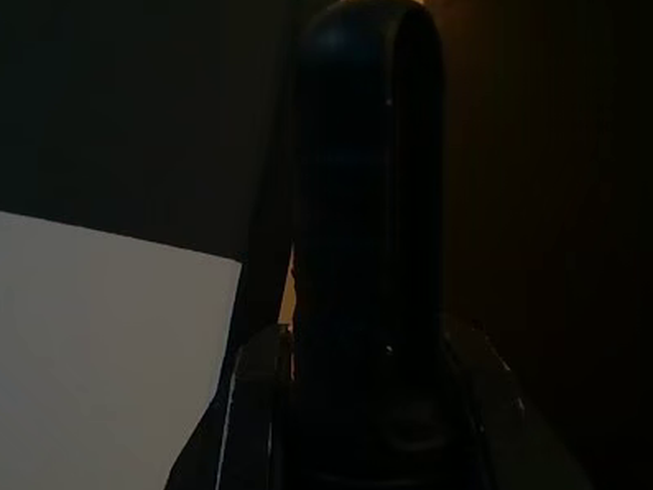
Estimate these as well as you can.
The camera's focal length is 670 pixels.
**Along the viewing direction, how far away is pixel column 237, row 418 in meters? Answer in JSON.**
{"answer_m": 0.072}

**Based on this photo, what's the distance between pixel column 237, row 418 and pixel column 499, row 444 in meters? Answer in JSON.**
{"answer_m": 0.027}

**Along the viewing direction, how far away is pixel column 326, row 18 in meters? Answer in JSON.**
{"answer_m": 0.068}

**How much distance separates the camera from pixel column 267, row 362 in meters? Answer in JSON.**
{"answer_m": 0.081}

